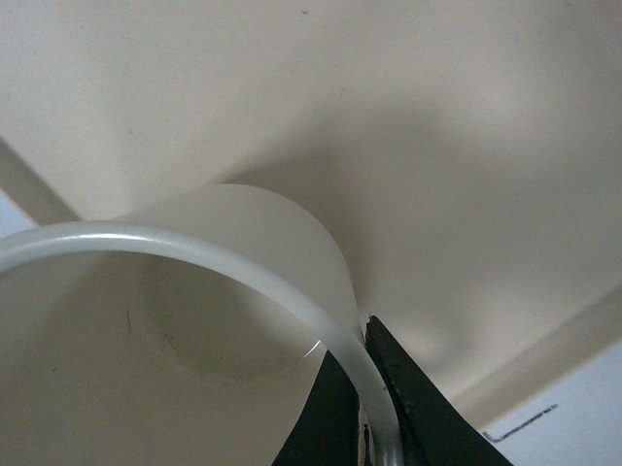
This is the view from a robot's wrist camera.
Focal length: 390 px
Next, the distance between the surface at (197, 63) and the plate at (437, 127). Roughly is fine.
10 centimetres
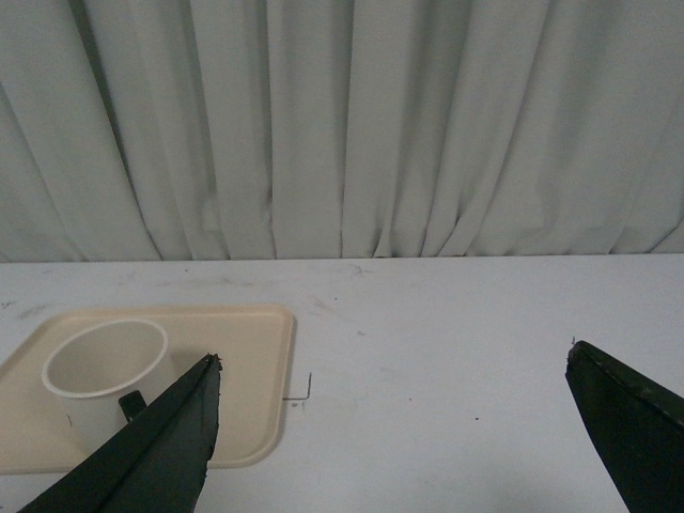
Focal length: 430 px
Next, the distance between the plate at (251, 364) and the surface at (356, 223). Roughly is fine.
25 centimetres
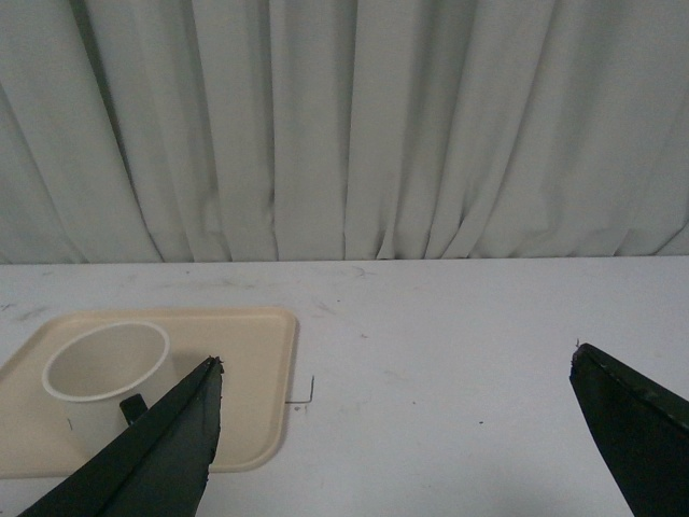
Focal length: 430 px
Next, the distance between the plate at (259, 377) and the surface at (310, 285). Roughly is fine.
18 centimetres
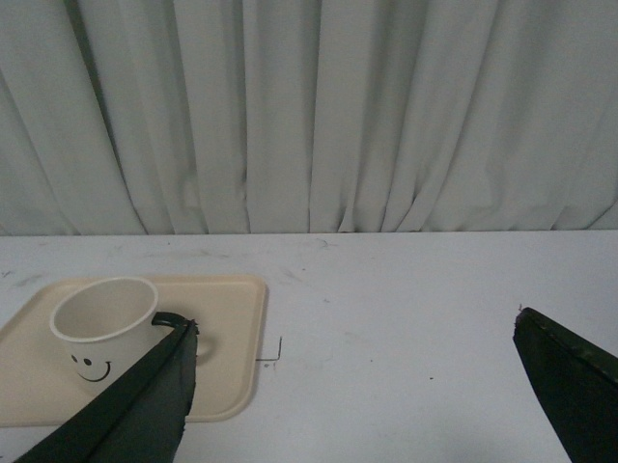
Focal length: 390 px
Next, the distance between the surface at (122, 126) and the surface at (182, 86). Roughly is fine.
11 centimetres
